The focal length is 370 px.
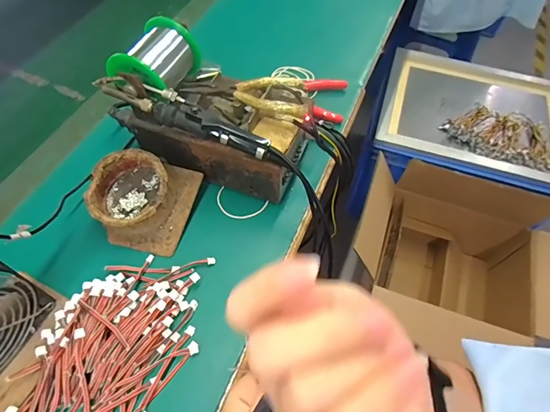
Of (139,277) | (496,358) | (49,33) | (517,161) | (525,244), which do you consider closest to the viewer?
(496,358)

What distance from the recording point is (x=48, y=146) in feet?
1.558

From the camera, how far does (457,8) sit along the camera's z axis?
120.4 centimetres

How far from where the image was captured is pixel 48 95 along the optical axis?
0.531 m

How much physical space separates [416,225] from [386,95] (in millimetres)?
397

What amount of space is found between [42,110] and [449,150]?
903 mm

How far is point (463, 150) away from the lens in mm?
1003

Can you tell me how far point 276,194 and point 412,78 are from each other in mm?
972

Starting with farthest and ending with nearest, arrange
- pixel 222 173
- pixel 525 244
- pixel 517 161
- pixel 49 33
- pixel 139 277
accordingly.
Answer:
pixel 525 244, pixel 517 161, pixel 49 33, pixel 222 173, pixel 139 277

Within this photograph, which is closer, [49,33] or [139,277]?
[139,277]

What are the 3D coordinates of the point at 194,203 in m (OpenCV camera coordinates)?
(-0.090, -0.002, 0.413)

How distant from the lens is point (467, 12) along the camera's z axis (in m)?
1.204

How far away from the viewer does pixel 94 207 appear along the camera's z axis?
36.9 centimetres

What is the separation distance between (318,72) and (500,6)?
2.537 ft

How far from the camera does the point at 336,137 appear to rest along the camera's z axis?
18.88 inches

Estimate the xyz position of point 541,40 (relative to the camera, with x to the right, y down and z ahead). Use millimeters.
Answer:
(1416, -880, 1952)

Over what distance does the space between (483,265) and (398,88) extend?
62.6cm

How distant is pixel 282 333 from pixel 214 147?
0.281 metres

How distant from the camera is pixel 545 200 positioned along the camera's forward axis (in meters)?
0.932

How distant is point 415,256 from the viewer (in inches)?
47.00

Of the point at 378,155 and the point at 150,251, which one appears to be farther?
the point at 378,155

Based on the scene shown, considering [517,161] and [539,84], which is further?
[539,84]

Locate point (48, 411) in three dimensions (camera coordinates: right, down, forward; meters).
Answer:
(-0.189, 0.171, 0.306)
